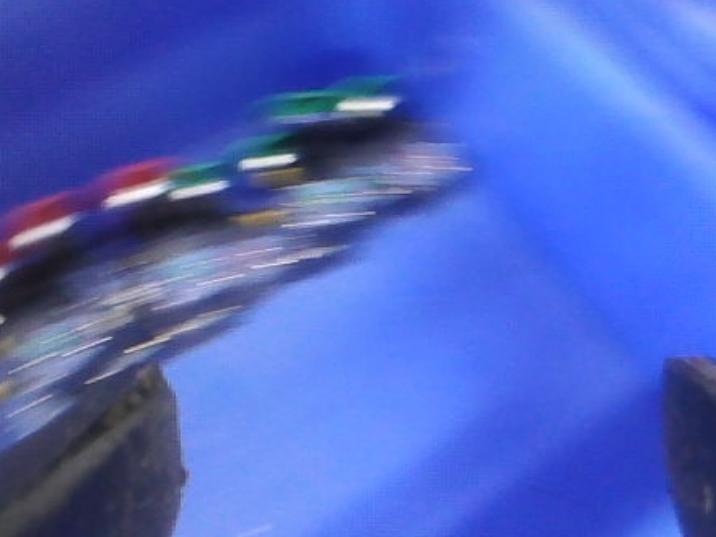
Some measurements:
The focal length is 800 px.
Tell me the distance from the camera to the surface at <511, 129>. 381mm.
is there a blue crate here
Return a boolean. True
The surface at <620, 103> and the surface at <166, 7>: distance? 214mm.
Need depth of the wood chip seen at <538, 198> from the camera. Not found.
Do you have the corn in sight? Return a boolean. False
